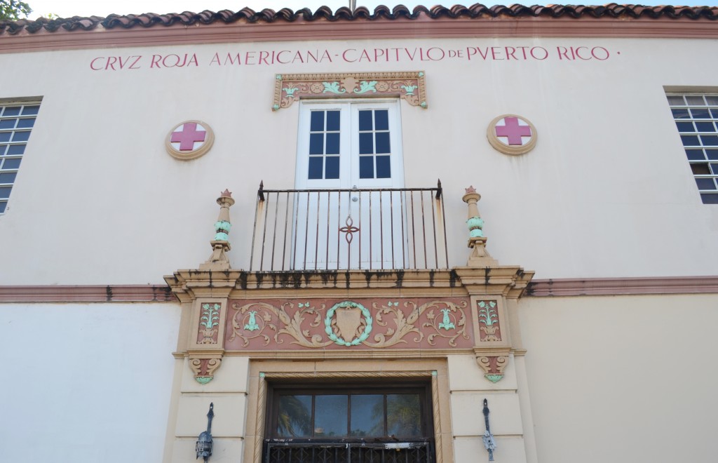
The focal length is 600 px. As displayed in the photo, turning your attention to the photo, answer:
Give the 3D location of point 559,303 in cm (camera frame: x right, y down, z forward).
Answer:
(189, 68, 568)

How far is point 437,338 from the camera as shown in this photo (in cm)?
537

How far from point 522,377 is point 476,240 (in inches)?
51.4

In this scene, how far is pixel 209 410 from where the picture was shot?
512cm

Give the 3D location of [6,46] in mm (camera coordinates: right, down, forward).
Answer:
(-4439, -2328, 7574)

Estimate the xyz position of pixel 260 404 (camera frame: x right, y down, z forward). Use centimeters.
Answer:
(-86, 151, 526)

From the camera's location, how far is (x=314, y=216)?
6273 mm

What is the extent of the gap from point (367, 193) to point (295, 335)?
69.7 inches

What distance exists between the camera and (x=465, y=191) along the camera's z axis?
6238 millimetres

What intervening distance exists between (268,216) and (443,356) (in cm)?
227

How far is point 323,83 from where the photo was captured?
7.03 m

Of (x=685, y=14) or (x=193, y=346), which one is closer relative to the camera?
(x=193, y=346)

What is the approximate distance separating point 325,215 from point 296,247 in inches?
18.1

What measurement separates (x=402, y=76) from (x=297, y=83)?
1232 millimetres

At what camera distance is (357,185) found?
21.0ft

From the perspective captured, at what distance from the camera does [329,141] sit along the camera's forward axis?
22.2ft

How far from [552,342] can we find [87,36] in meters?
6.50

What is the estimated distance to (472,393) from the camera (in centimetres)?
514

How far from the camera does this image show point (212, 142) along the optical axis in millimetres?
6672

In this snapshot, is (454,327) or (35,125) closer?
(454,327)
